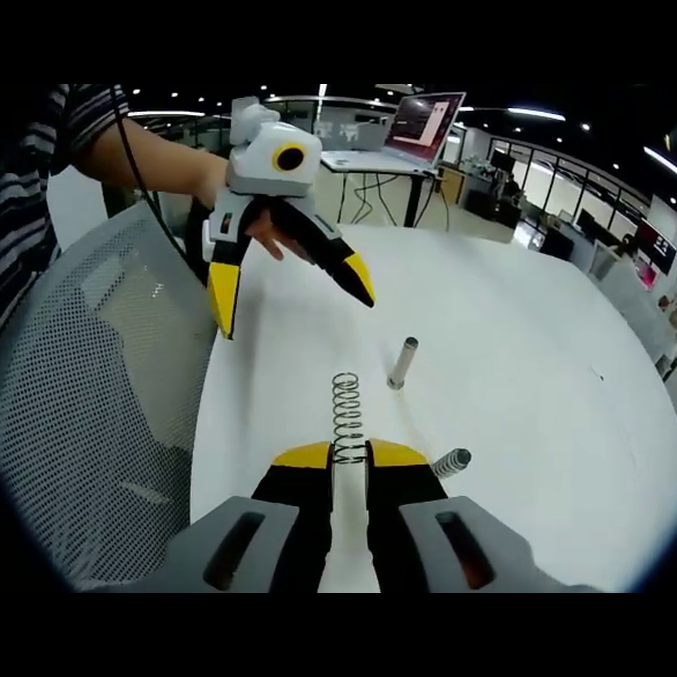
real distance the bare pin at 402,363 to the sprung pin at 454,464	0.10 metres
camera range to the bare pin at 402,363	0.20 metres
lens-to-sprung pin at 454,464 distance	0.13 metres
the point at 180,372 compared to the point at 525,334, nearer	The point at 180,372
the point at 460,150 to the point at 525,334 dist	6.07 metres
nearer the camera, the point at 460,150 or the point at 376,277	The point at 376,277
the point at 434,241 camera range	0.50 metres
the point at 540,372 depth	0.24 metres
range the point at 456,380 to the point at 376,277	0.20 metres
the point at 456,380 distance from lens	0.23 metres
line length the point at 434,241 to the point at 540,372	0.37 metres
